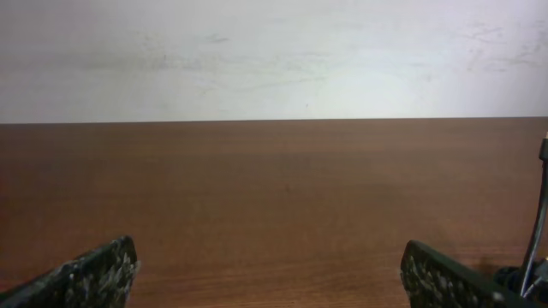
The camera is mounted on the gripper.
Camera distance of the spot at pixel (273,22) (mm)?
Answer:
It's roughly 539 mm from the lens.
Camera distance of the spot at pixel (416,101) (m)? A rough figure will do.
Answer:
Depth: 0.64 m.
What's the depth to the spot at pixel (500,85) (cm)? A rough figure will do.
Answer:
Depth: 64 cm.
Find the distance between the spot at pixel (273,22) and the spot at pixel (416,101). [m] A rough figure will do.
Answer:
That's roughly 0.37 m.
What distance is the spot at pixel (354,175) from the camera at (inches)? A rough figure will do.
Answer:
Approximately 18 in.
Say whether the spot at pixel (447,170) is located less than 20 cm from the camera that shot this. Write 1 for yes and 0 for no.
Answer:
0
